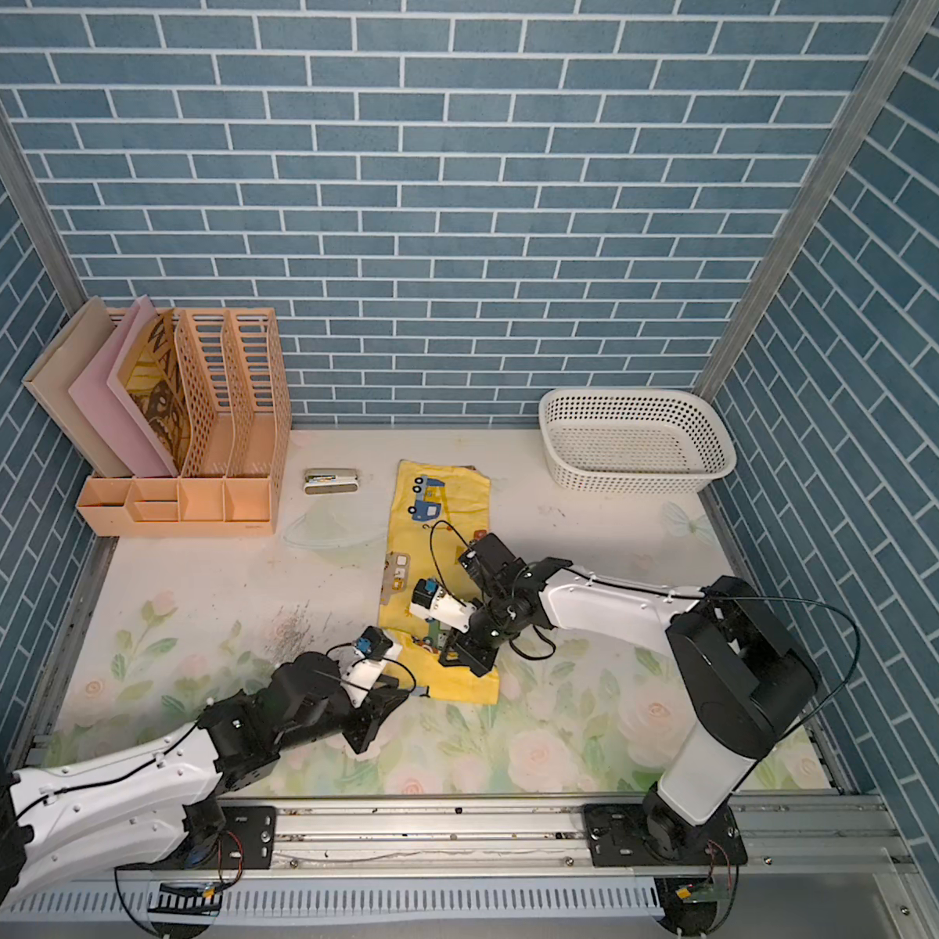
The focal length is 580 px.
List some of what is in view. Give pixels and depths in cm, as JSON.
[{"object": "grey white stapler", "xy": [314, 481], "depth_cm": 111.2}, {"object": "white plastic mesh basket", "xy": [595, 439], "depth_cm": 121.2}, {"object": "aluminium base rail", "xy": [800, 836], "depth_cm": 77.2}, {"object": "peach desk file organizer", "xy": [230, 480], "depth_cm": 102.9}, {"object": "pink folder board", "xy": [92, 392], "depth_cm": 90.5}, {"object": "beige folder board", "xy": [55, 375], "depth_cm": 90.2}]
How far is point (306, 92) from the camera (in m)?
0.786
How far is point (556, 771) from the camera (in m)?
0.811
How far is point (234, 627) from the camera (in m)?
0.940
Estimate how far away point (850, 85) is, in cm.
78.6
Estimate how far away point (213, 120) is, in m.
0.812
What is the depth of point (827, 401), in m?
0.871
